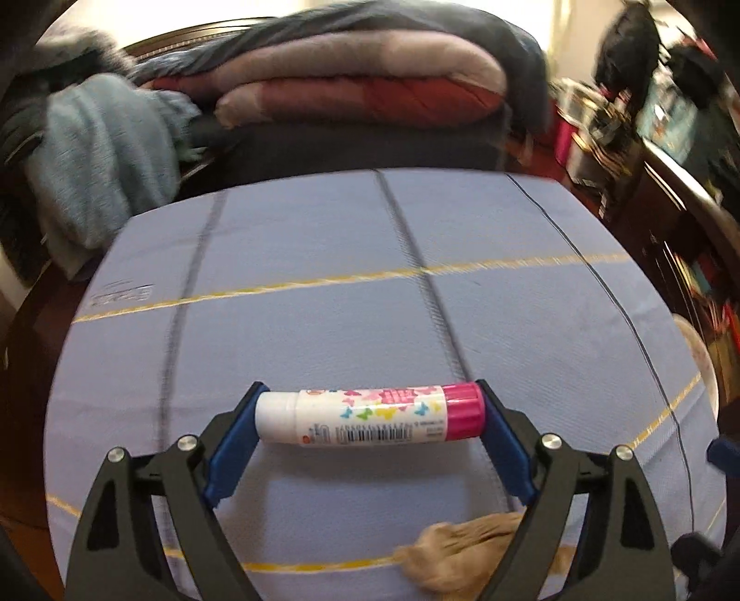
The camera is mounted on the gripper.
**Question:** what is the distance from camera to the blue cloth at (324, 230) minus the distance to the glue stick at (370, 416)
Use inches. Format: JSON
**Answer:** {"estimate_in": 5}

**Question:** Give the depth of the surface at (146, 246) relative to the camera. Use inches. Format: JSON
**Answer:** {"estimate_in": 8}

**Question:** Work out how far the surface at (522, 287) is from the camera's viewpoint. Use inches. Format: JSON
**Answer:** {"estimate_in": 7}

